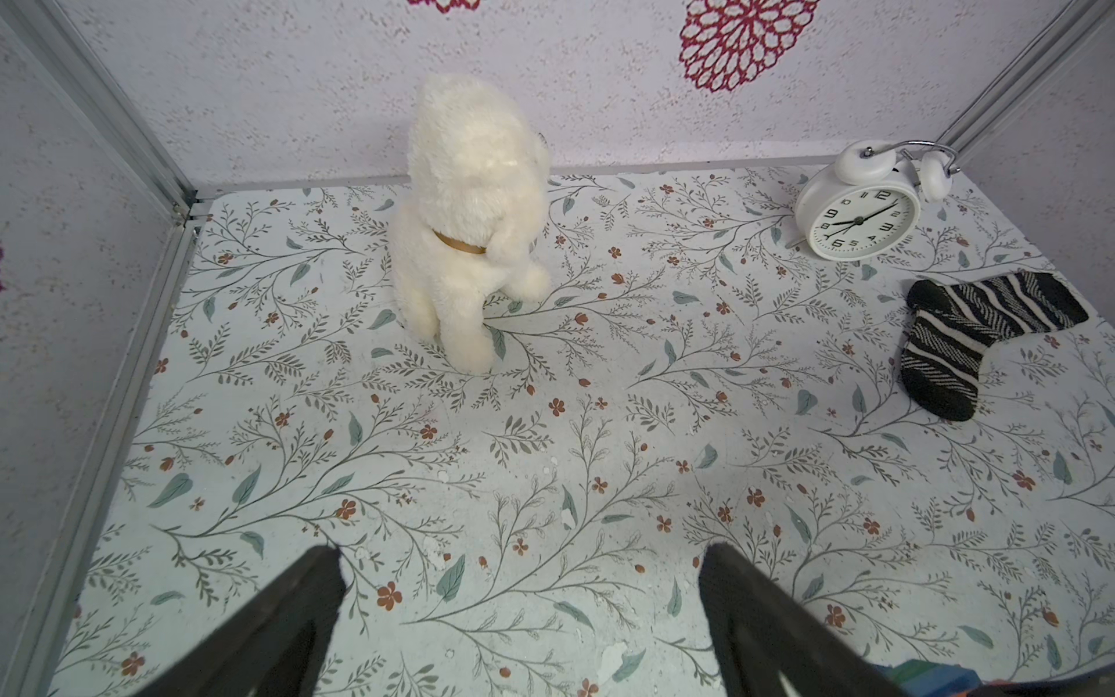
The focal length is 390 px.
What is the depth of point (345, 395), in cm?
38.0
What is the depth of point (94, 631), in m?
0.283
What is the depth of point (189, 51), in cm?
40.3
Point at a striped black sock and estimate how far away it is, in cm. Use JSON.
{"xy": [970, 315], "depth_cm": 46.3}
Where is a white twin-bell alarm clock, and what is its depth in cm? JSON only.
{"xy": [857, 207], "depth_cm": 43.7}
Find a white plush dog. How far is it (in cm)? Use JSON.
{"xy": [470, 219], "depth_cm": 27.7}
